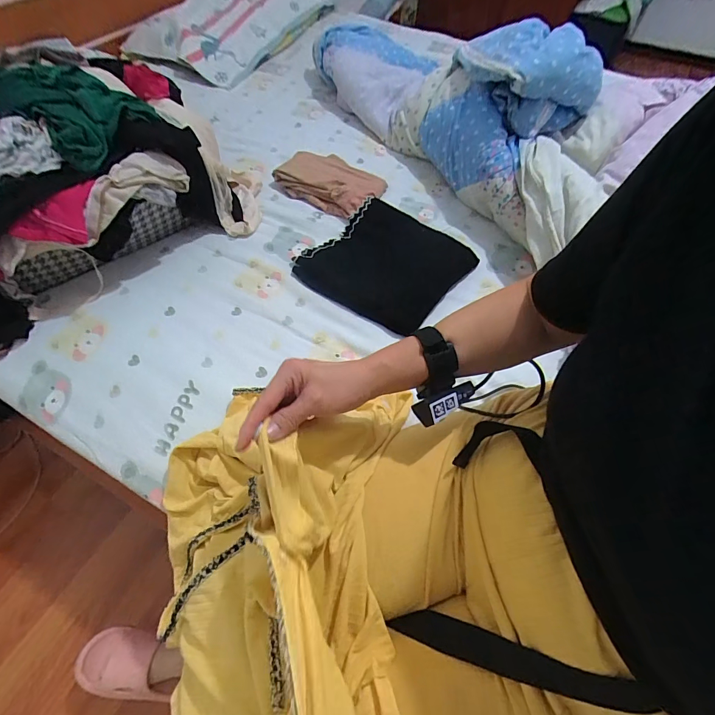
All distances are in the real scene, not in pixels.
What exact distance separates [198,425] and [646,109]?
108.0 cm

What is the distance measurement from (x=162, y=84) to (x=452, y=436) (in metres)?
0.876

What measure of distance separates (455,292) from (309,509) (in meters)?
0.529

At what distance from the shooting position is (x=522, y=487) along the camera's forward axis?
0.363 m

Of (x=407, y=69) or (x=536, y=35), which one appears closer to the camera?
(x=536, y=35)

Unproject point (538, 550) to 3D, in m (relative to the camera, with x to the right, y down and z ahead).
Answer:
(0.158, 0.169, 0.336)

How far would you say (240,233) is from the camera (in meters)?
0.828

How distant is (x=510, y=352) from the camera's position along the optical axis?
0.420m

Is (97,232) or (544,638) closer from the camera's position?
(544,638)

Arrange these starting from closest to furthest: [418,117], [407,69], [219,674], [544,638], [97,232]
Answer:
[544,638], [219,674], [97,232], [418,117], [407,69]

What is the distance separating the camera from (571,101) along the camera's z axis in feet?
2.473

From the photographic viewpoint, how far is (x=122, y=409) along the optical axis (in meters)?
0.595

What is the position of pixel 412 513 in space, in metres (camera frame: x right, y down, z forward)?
(0.059, 0.169, 0.411)

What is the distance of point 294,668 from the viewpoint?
0.851 ft

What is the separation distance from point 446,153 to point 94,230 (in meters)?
0.736

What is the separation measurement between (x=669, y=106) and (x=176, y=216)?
104.3 centimetres

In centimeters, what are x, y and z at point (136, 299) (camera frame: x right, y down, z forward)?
(-42.0, -10.9, 70.8)

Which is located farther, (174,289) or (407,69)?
(407,69)

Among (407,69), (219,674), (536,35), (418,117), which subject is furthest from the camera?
(407,69)

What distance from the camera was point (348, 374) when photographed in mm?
383

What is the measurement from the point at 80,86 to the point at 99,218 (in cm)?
24.2

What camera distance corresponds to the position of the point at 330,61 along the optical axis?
113.9 centimetres

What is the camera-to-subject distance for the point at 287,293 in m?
0.744
